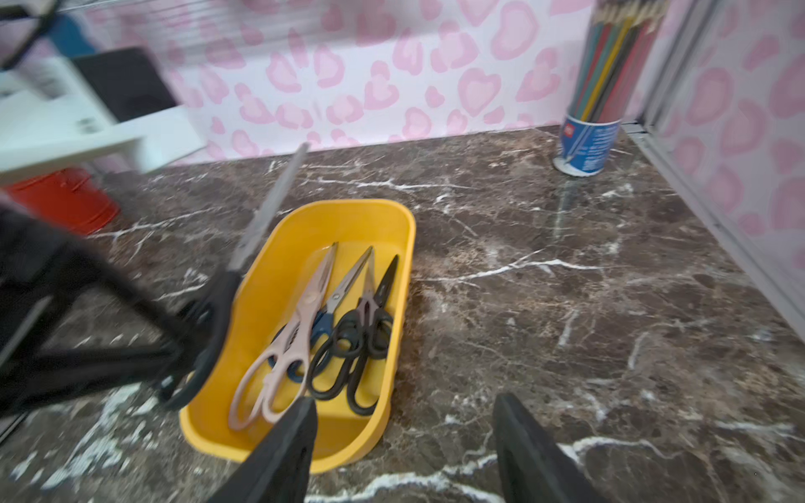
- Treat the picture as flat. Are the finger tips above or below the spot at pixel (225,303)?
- below
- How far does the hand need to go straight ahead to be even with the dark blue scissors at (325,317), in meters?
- about 0.180 m
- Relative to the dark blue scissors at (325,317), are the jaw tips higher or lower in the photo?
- lower
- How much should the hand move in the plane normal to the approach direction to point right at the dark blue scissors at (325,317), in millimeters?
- 82 mm left; 107 mm down
